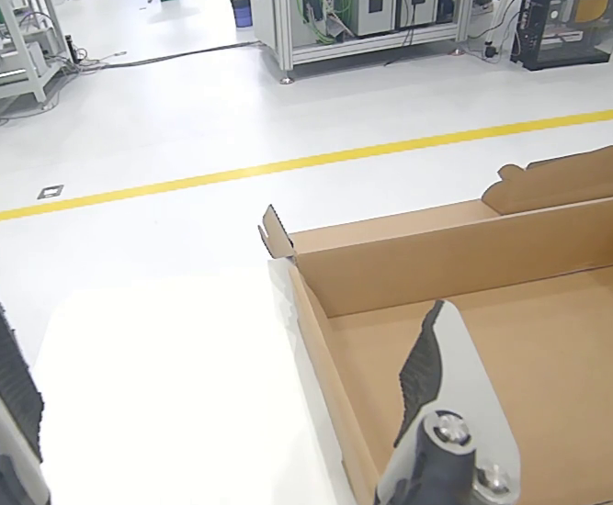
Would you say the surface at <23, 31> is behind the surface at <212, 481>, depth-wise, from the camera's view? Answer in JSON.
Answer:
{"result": true}
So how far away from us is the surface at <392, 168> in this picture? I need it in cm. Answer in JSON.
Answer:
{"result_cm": 206.1}
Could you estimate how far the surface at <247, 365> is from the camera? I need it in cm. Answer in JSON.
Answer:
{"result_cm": 37.4}
